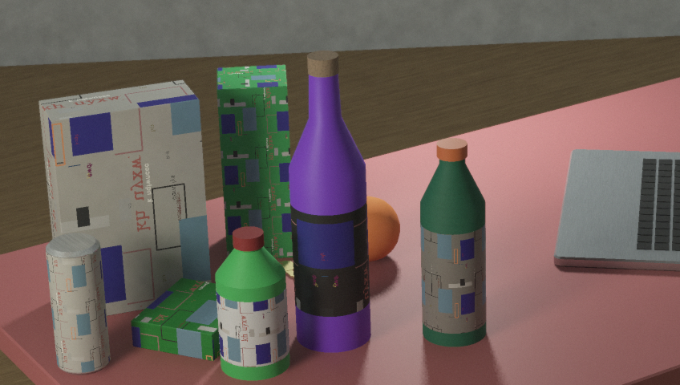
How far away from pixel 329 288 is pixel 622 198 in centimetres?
48.1

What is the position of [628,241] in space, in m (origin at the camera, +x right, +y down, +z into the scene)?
(0.317, 0.054, 2.145)

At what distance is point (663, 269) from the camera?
6.884ft

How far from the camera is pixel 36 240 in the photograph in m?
4.19

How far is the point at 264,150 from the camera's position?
211.4 centimetres

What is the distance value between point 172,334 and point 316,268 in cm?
16.4

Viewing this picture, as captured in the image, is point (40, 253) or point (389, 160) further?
point (389, 160)

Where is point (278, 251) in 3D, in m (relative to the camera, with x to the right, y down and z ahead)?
(-0.068, 0.065, 2.161)

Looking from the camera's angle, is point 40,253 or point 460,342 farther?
point 40,253

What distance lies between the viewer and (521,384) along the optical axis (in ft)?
6.16

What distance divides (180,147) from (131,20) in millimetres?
3273

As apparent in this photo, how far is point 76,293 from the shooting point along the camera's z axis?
6.193 ft

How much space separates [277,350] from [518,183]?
0.54 meters

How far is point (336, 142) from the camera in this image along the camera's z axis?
1.88 m

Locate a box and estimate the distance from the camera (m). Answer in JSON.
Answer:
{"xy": [180, 322], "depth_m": 1.960}

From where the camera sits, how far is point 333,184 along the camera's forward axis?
1.88 m

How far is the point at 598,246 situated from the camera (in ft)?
7.01

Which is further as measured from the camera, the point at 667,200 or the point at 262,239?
the point at 667,200
